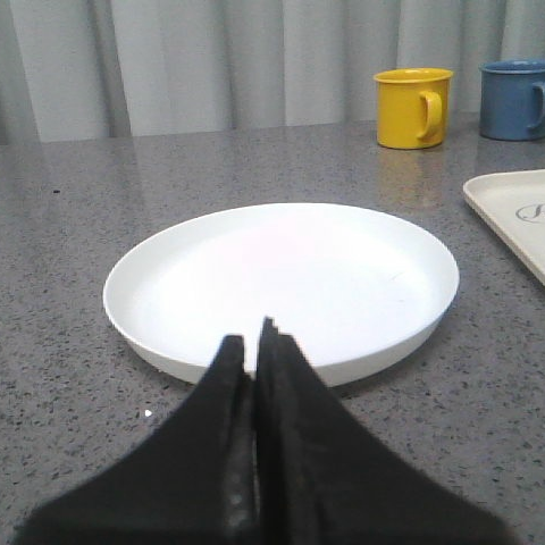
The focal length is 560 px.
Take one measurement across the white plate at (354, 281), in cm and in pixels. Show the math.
True size ≈ 17.2 cm
Opposite edges: (105, 290), (453, 296)
Apparent size = √((453 - 105)² + (296 - 290)²) = 348 px
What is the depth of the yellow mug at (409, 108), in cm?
56.0
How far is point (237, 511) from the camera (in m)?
0.066
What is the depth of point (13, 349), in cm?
28.4
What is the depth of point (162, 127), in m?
0.716
